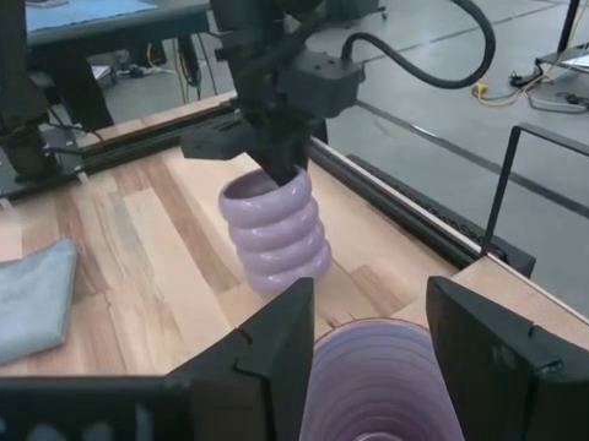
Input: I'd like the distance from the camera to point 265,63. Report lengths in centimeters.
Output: The camera is 31.4 cm from point 265,63.
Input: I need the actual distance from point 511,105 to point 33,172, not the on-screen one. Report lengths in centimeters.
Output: Around 282.6 cm, point to point.
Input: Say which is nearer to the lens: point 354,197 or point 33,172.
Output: Point 354,197, it seems.
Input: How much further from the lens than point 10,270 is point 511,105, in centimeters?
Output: 213.0 cm more distance.
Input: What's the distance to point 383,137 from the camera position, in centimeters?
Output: The camera is 248.2 cm from point 383,137.
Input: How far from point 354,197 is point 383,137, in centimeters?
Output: Best guess: 206.8 cm.
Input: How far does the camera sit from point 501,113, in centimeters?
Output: Roughly 255.2 cm from the viewpoint.
